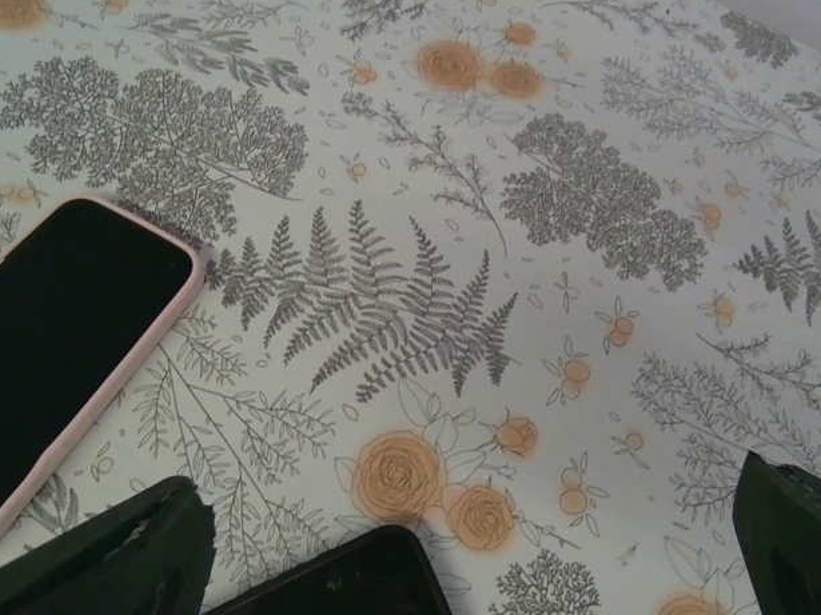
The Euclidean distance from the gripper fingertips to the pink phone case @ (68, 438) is 213 millimetres.
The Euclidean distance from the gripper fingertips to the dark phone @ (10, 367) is 236 millimetres.
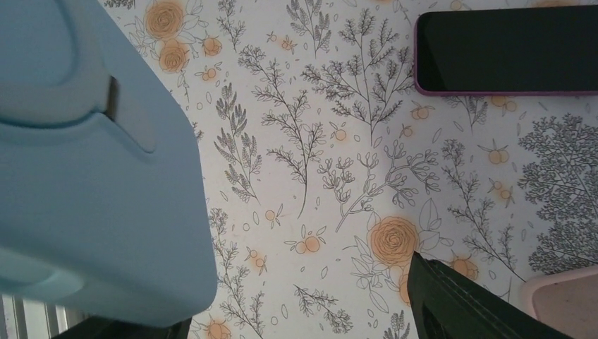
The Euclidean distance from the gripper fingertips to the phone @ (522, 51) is 259 millimetres.
